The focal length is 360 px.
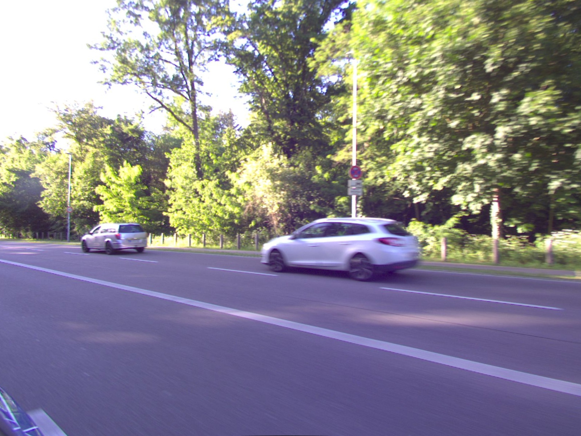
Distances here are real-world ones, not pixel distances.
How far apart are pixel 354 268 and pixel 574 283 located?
15.2ft

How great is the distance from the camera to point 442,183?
15.8m

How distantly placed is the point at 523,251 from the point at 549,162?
352 cm

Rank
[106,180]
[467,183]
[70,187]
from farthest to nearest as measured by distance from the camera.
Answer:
1. [70,187]
2. [106,180]
3. [467,183]

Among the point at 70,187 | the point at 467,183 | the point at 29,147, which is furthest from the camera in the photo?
the point at 29,147

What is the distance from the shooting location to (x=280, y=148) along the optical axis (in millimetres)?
24612

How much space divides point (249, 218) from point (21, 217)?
32850 millimetres

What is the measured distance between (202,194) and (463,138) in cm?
1861

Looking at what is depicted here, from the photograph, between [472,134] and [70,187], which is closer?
[472,134]

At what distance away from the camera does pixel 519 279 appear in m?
8.31

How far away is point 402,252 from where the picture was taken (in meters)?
7.78

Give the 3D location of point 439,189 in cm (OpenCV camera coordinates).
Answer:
(772, -146, 1879)

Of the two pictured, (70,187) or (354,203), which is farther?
(70,187)

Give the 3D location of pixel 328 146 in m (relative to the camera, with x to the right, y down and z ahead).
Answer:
(2.64, -4.80, 25.11)

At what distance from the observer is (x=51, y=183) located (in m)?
38.2

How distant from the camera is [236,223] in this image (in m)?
24.4

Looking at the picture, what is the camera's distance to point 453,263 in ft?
25.0

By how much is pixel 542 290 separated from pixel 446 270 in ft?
5.84

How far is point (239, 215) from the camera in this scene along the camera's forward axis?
26.2m

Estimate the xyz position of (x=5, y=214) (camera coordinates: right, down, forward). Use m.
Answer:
(-33.97, -0.37, 43.01)

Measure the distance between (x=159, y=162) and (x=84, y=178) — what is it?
747 centimetres

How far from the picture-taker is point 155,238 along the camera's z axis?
54.1 feet

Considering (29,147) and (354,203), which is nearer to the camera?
(354,203)
